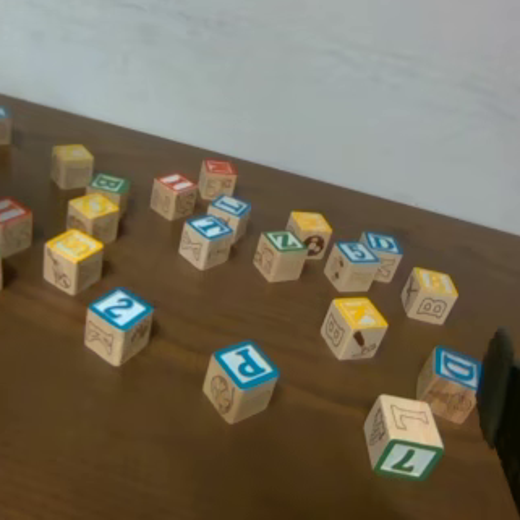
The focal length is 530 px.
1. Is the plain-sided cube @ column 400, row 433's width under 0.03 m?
No
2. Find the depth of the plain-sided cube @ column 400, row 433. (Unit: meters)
Approx. 0.279 m
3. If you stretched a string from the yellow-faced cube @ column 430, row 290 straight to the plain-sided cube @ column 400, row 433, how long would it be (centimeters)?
Approx. 15.8 cm
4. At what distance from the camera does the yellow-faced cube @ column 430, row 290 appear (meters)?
Approx. 0.407 m
